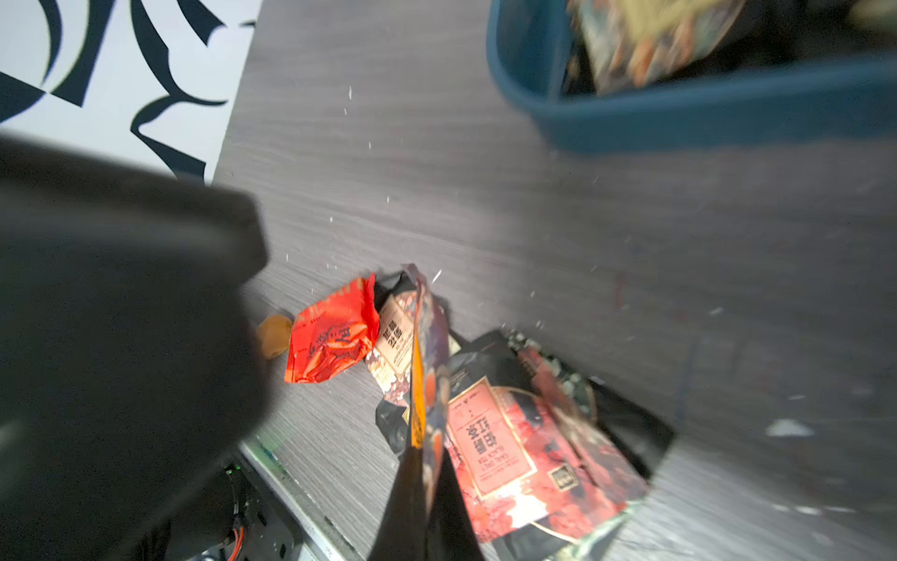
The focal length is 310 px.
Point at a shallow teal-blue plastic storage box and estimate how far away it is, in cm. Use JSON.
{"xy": [708, 111], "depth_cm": 11.3}
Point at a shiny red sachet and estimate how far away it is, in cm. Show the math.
Location: (338, 326)
Endpoints: (315, 304), (352, 365)
Apparent size = sqrt((352 - 315)**2 + (365 - 304)**2) = 71 px
Physical size ~ 5.5 cm
Distance = focal length * physical size / apparent size = 310 * 5.5 / 71 = 24.0 cm
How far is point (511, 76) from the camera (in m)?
0.150
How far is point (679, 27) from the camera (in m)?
0.141
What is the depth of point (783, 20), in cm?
12.7
